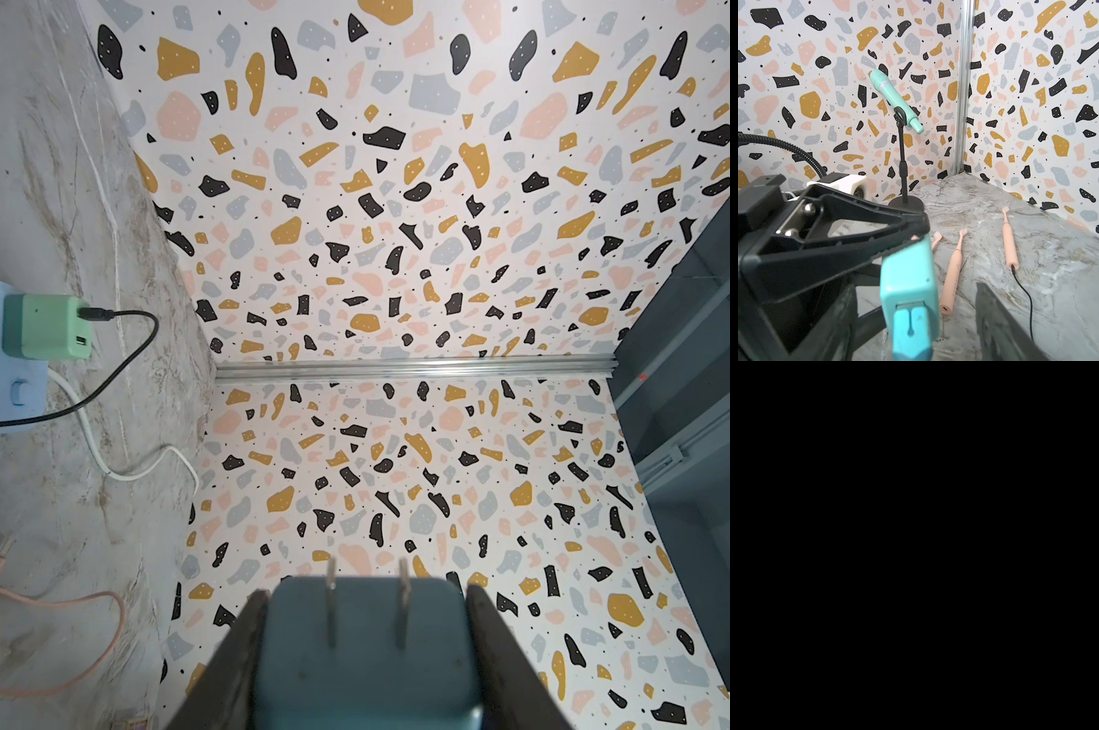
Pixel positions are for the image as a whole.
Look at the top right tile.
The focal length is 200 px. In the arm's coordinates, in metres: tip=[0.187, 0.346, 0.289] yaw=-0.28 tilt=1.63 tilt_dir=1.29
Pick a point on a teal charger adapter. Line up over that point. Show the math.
Teal charger adapter: pixel (907, 281)
Spot straight below the gripper: (919, 294)
Offset right in the picture ≈ -0.005 m
Offset up in the picture ≈ -0.005 m (as if seen from straight overhead; perspective puts the point's pixel above the landing spot)
Picture right, in the arm's axes = (cos(yaw), sin(yaw)) = (cos(-0.28), sin(-0.28)) = (0.961, -0.276)
Picture up, in the arm's axes = (-sin(yaw), cos(yaw)) = (0.276, 0.961)
Move = offset right · picture right + offset up · picture up = -0.005 · (0.961, -0.276) + (-0.005) · (0.276, 0.961) = (-0.006, -0.003) m
New position = tip + move = (0.187, 0.346) + (-0.006, -0.003) = (0.181, 0.343) m
Distance to move = √((-0.006)² + (-0.003)²) = 0.007 m
Lined up before moving (within 0.02 m)? 0.007 < 0.02, so yes
